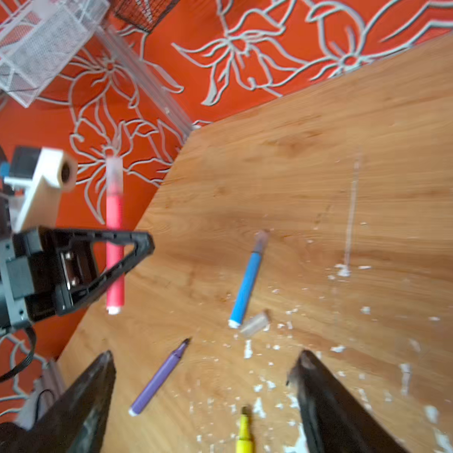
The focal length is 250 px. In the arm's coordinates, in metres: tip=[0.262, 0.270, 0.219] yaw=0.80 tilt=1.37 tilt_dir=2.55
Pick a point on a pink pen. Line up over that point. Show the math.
Pink pen: pixel (119, 299)
Spot straight below the gripper: (371, 443)
Offset right in the picture ≈ -0.125 m
Offset up in the picture ≈ 0.089 m
Picture right, in the arm's axes = (cos(yaw), sin(yaw)) = (cos(0.80), sin(0.80)) = (0.697, 0.717)
Picture up, in the arm's axes = (-sin(yaw), cos(yaw)) = (-0.717, 0.697)
Move = offset right × picture right + offset up × picture up = -0.125 × (0.697, 0.717) + 0.089 × (-0.717, 0.697) = (-0.151, -0.028) m
New position = tip + move = (0.262, 0.270) + (-0.151, -0.028) = (0.111, 0.242) m
Length of the move = √((-0.151)² + (-0.028)²) = 0.154 m
Lined up before the move (within 0.02 m)? 0.154 ≥ 0.02, so no
